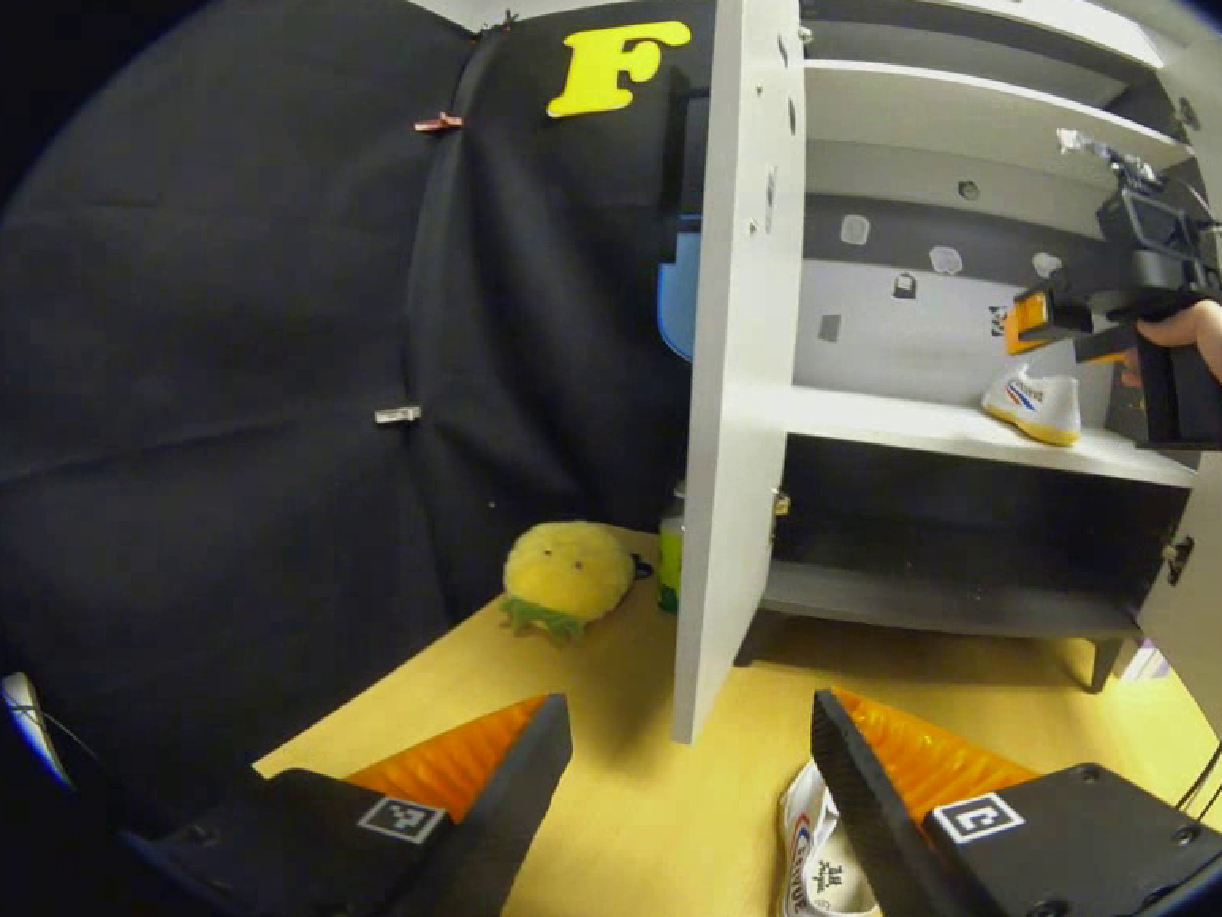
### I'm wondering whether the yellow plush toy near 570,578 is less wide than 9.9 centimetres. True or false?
false

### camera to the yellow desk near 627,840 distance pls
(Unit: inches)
11.2 inches

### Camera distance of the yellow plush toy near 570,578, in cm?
55.0 centimetres

